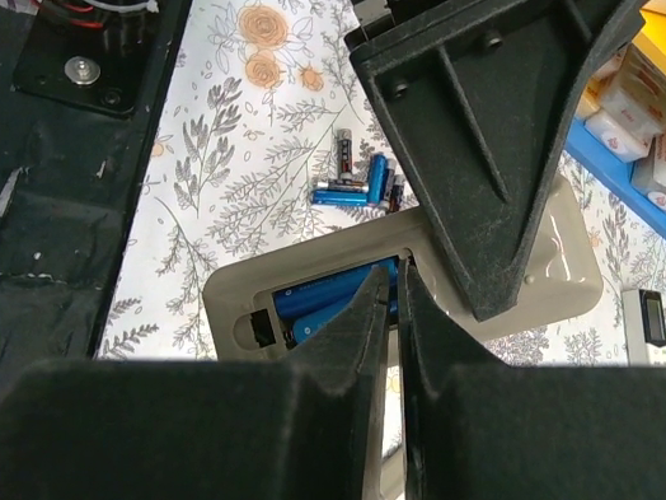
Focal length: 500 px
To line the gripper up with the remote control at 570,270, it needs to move 2.1 inches right.
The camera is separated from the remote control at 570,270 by 6.0 inches.
